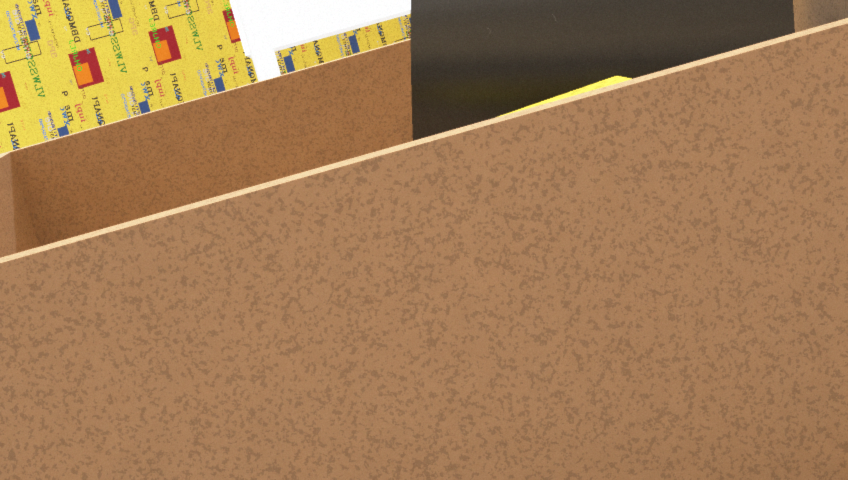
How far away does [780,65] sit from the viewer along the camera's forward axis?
11.49 inches

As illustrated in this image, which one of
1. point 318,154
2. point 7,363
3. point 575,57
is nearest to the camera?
point 7,363

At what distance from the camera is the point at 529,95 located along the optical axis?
520 millimetres

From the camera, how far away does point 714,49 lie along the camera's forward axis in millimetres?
513

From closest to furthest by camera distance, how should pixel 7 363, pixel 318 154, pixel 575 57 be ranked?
pixel 7 363 < pixel 575 57 < pixel 318 154

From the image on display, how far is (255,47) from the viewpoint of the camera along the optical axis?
2.373 m

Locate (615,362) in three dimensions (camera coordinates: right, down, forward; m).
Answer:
(0.028, 0.018, 0.296)

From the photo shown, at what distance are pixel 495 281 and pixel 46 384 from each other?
0.067 meters

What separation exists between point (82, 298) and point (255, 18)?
2102 mm

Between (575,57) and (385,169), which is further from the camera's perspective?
(575,57)

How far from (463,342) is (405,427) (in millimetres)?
15

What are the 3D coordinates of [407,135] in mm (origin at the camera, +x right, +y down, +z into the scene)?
(-5, -35, 662)

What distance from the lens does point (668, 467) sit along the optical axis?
0.298 m

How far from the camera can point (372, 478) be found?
0.968 ft

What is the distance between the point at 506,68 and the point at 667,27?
0.043 meters

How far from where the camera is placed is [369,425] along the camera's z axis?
11.58 inches

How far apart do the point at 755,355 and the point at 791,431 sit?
13mm

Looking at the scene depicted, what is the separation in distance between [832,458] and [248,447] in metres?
0.087

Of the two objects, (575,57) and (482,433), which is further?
(575,57)

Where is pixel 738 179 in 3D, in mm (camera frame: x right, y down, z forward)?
(46, -9, 294)

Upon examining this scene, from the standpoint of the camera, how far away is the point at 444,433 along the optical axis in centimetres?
29.5

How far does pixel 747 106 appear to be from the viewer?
292 millimetres
